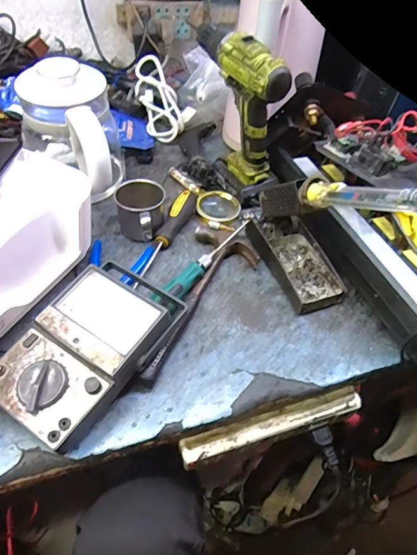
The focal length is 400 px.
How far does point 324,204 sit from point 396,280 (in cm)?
12.2

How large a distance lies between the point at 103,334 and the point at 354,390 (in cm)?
29.5

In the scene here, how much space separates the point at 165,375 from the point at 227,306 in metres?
0.122

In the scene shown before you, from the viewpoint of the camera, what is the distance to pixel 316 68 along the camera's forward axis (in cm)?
69.4

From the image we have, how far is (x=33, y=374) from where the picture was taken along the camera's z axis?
383mm

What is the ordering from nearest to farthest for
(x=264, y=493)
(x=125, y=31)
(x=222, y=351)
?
(x=222, y=351) < (x=125, y=31) < (x=264, y=493)

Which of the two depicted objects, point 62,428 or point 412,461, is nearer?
point 62,428

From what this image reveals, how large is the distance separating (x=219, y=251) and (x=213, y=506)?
823mm

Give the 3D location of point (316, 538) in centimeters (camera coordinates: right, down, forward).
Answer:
(27.6, 67.0, 103.0)

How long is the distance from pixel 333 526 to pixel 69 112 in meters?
1.123

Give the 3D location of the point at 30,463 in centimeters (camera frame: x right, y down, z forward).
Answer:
(-16.8, 17.5, 37.7)

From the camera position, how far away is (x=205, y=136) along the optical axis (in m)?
0.761

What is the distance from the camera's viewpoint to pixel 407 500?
3.714ft

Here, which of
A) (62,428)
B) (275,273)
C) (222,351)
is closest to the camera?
(62,428)

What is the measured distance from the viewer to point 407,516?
1109mm

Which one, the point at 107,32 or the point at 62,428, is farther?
the point at 107,32

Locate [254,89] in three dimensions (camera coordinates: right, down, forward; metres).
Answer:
(0.059, -0.239, 0.511)

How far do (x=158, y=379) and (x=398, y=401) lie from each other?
107.1 centimetres

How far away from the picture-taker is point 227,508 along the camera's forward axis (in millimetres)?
1057

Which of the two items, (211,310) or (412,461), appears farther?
(412,461)

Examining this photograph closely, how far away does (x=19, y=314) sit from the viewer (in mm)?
449

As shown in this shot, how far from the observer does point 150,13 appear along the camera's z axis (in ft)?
2.611

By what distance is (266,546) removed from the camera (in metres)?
1.026
